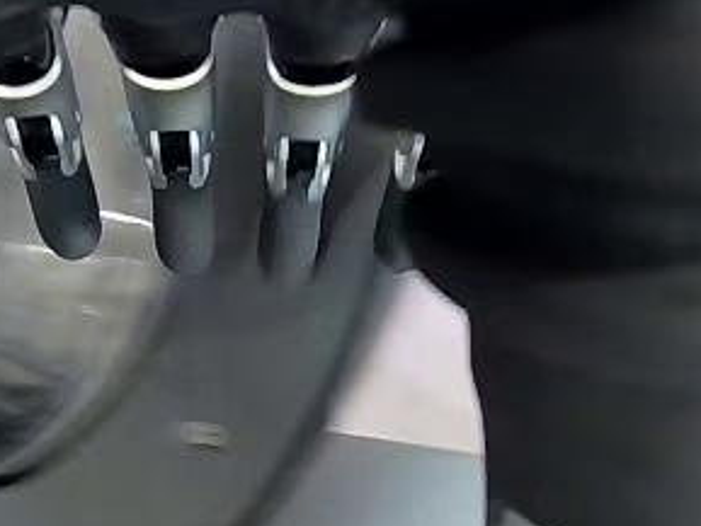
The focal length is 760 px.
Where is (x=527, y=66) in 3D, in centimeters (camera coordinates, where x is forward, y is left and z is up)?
(5.8, -1.2, 1.3)

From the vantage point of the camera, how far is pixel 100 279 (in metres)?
0.209

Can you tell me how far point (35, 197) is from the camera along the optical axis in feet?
0.495

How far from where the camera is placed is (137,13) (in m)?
0.082

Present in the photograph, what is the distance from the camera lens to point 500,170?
0.212 ft

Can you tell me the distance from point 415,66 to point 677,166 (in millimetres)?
22

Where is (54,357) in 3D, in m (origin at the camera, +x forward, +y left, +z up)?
(0.210, 0.085, -0.026)

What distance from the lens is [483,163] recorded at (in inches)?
2.57

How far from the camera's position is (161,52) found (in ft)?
0.424

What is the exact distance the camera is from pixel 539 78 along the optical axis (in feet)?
0.189

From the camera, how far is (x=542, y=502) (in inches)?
2.98

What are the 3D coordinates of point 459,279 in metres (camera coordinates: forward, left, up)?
(0.071, -0.010, -0.002)

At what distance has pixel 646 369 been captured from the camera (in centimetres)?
6.3
